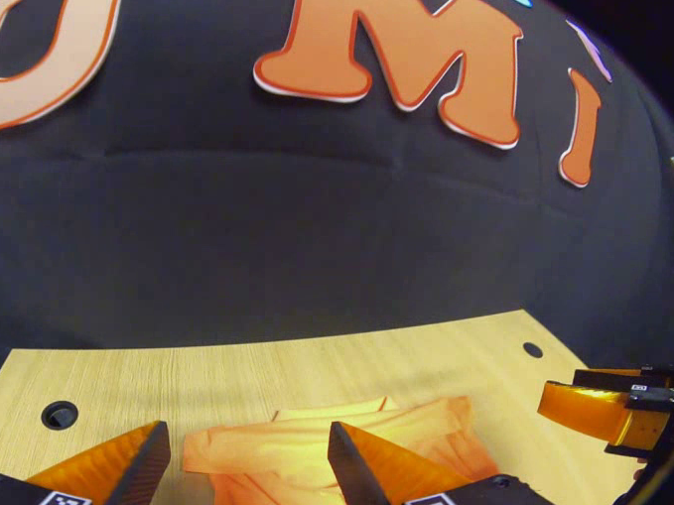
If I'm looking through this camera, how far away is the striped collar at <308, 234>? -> No striped collar in view, so I can't say.
Tell me how far into the scene the shirt at <299, 490> sits, measured from the camera. -> Approx. 22.5cm.
